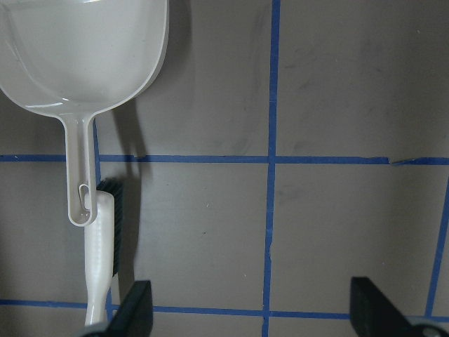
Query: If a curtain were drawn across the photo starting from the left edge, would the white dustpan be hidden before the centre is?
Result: yes
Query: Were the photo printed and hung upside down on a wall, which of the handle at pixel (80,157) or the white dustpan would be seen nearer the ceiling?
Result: the handle
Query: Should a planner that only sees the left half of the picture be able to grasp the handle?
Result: yes
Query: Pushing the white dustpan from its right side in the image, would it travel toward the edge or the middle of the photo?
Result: the edge
